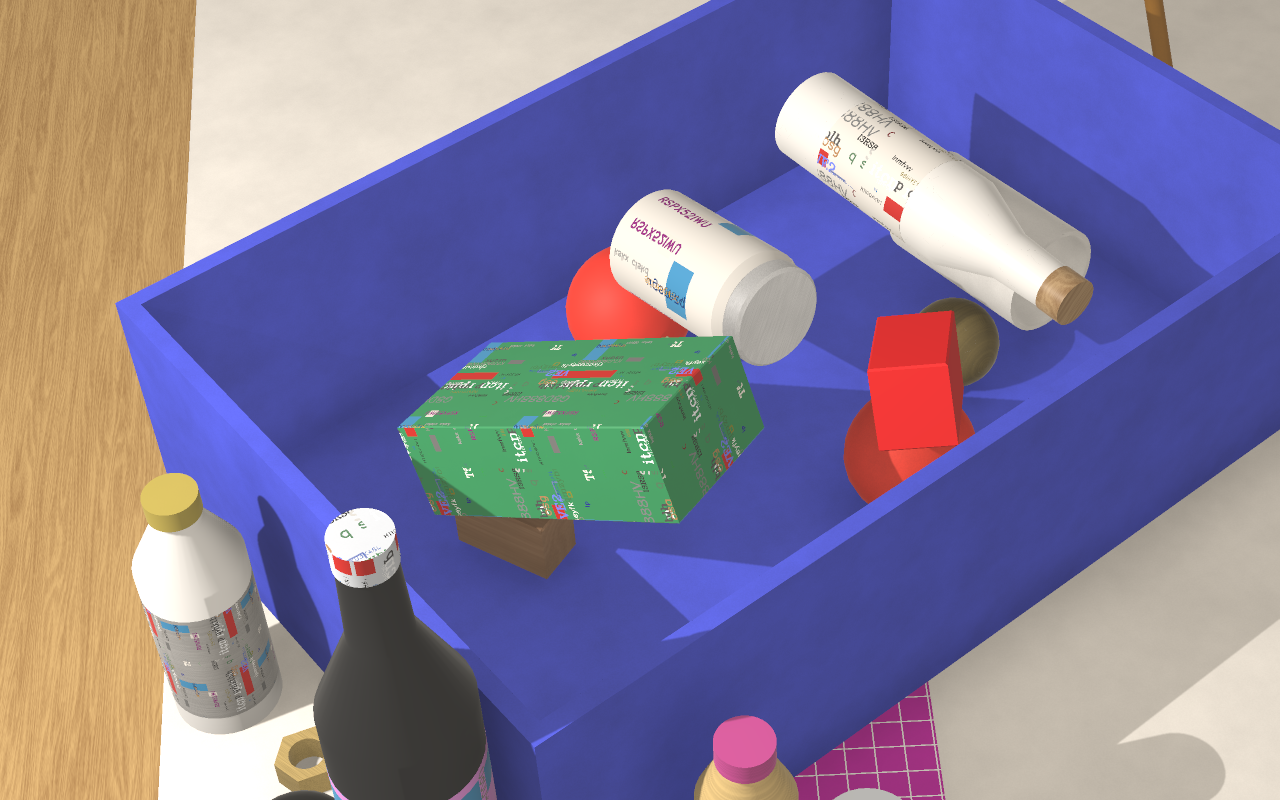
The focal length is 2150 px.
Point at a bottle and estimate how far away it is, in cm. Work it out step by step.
Position in the image: (204, 610)
Edge pixels: (148, 619), (256, 585)
Size in pixels = √((256 - 148)² + (619 - 585)²) = 113 px
Actual size ≈ 5.9 cm
Distance from the camera = focal length · actual size / size in pixels = 2150 · 5.9 / 113 = 112.3 cm
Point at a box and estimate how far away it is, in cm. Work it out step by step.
Position in the image: (584, 429)
Edge pixels: (402, 438), (763, 427)
Size in pixels = √((763 - 402)² + (438 - 427)²) = 361 px
Actual size ≈ 20.6 cm
Distance from the camera = focal length · actual size / size in pixels = 2150 · 20.6 / 361 = 122.7 cm
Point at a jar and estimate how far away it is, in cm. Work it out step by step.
Position in the image: (712, 276)
Edge pixels: (619, 223), (806, 332)
Size in pixels = √((806 - 619)² + (332 - 223)²) = 216 px
Actual size ≈ 13.2 cm
Distance from the camera = focal length · actual size / size in pixels = 2150 · 13.2 / 216 = 131.4 cm
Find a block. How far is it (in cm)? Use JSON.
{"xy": [916, 381], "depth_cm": 117.6}
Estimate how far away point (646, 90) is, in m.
1.39
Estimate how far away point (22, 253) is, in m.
2.68
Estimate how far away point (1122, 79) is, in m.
1.34
